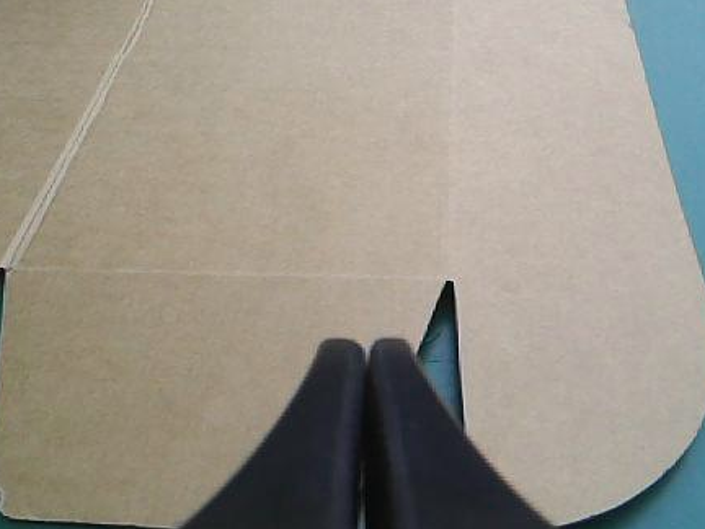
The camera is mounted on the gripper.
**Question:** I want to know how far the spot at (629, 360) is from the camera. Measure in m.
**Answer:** 0.280 m or so.

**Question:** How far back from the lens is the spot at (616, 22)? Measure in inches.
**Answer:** Maybe 16.2 in.

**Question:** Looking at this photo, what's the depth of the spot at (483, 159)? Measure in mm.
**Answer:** I'd say 341 mm.

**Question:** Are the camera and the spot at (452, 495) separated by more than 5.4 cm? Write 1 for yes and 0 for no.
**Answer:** 1

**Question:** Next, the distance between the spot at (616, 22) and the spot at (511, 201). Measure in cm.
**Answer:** About 15.1 cm.

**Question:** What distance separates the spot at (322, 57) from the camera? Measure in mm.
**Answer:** The spot at (322, 57) sits about 389 mm away.

